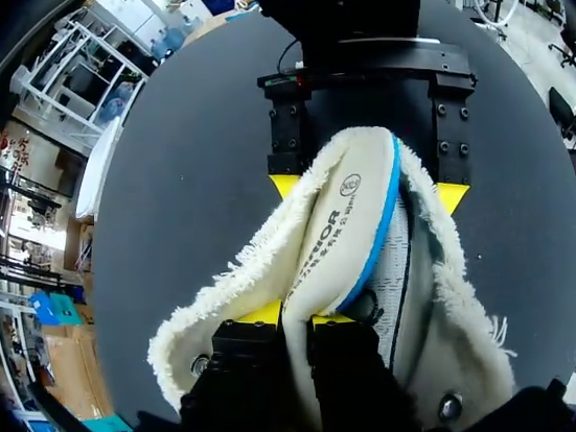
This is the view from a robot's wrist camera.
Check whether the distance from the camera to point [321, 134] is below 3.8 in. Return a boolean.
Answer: False
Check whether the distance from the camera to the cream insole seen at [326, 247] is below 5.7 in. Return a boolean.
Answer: True
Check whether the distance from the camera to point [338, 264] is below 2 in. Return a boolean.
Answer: False
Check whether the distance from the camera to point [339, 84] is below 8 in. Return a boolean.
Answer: True
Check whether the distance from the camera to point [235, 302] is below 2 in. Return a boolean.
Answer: False
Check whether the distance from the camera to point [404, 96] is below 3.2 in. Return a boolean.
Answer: False
